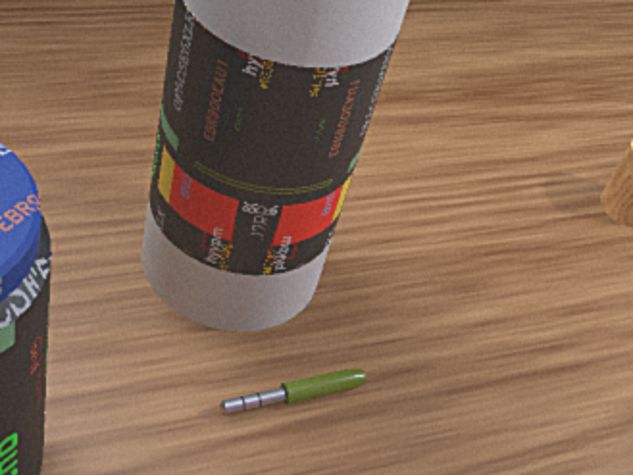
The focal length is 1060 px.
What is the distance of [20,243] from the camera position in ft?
1.023

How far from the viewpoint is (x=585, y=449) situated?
491 mm

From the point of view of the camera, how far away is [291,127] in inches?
16.03

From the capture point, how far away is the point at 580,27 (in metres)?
0.748

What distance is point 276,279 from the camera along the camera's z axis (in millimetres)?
474
